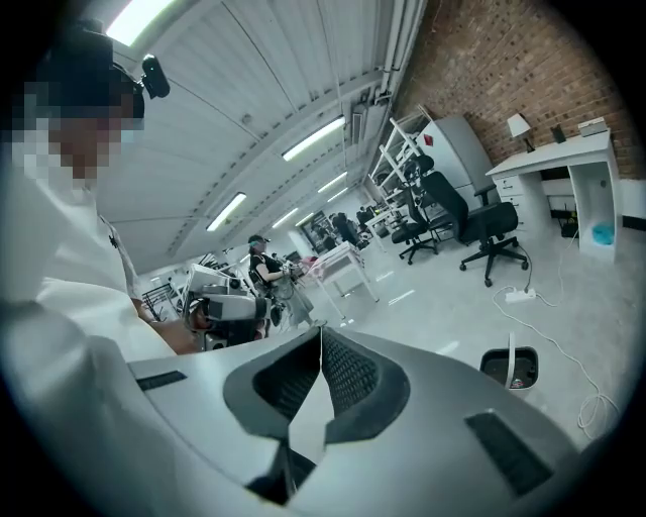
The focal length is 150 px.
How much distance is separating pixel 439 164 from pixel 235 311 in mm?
2353

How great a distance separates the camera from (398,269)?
2175mm

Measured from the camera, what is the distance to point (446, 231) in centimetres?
206.7

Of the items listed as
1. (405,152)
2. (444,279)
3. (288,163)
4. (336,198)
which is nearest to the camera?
(444,279)

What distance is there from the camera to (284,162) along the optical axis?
9.278ft

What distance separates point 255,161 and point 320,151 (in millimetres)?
1869

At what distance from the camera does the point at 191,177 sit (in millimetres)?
1622

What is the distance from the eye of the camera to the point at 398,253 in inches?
105.30

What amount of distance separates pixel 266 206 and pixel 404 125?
11.790 ft

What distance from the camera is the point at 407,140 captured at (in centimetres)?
163.9

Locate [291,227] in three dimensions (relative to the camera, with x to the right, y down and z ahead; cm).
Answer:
(-102.2, -93.8, 454.3)

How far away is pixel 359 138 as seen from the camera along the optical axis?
289.6 centimetres

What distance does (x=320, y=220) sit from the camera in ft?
14.872

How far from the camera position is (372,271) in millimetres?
2728

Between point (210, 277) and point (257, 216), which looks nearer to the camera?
point (210, 277)

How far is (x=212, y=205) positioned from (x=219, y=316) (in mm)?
2995

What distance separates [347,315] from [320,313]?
0.675m

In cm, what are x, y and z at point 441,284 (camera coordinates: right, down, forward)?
(116.0, 25.7, 128.5)

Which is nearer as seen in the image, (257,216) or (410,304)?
(410,304)

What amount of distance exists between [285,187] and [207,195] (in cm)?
201.8

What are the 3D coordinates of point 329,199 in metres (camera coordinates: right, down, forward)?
(0.150, -1.802, 4.475)

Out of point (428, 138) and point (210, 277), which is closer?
point (210, 277)

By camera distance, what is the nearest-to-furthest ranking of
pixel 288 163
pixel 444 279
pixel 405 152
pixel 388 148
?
pixel 444 279
pixel 405 152
pixel 388 148
pixel 288 163
